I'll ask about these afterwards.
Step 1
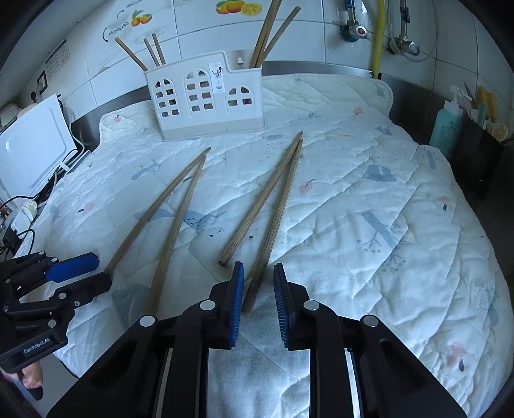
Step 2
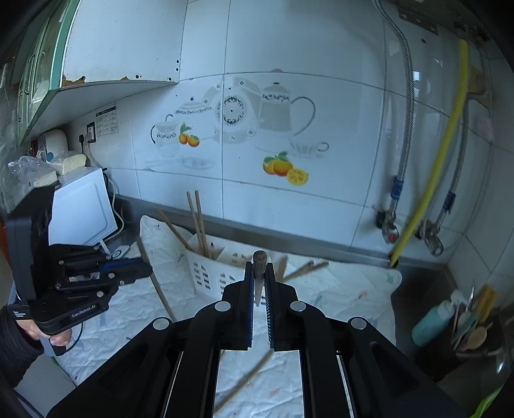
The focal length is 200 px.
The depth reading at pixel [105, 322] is 30.7 cm.
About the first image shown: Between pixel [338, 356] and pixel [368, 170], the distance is 21.7 cm.
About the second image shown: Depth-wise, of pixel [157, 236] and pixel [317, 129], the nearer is pixel [317, 129].
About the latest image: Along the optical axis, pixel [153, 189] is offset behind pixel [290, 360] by 25.7 cm.
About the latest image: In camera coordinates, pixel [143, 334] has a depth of 5.7 cm.
